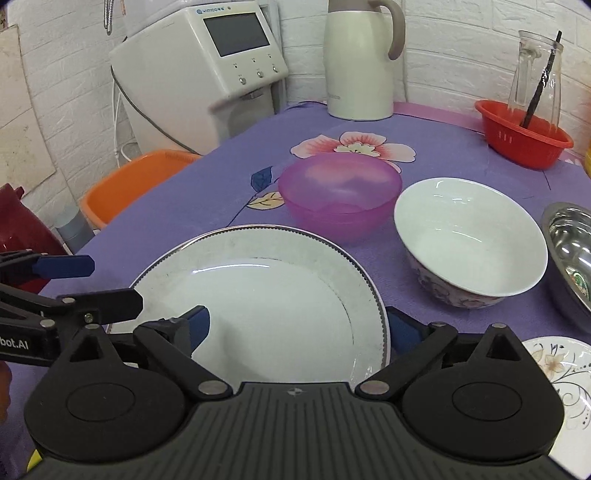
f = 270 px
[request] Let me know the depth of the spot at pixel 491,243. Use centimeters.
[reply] ~17.1 cm.
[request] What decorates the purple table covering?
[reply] It has a large pink flower with some leaves printed on it.
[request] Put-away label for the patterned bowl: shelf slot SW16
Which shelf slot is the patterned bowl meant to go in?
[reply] Slot SW16
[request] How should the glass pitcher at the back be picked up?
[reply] Gently, keeping it upright.
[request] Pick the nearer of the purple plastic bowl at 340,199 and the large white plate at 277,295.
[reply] The large white plate.
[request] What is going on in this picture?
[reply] A black gripper reaches toward a white plate on a purple-covered table set with bowls, a jug and other household items, with a white machine with a screen behind them.
